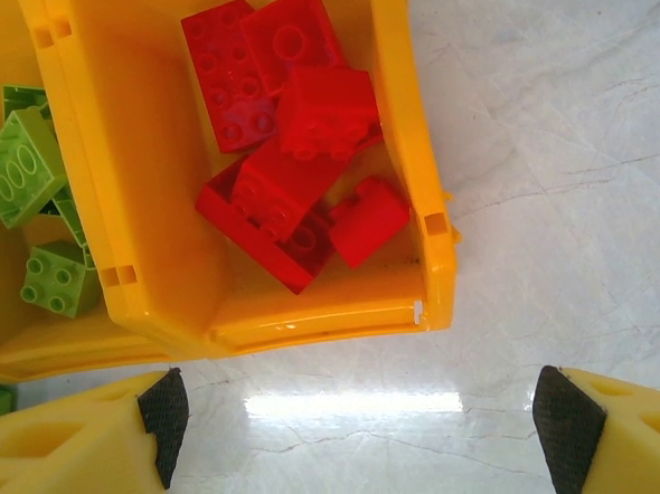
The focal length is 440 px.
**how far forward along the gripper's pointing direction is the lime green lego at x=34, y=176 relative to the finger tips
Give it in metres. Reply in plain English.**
About 0.115 m.

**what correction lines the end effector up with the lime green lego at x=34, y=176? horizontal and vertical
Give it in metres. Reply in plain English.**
Correction is 0.144 m left and 0.007 m up.

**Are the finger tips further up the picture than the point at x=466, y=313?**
No.

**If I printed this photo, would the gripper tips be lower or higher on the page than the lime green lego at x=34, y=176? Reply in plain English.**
The gripper tips are lower in the photo.

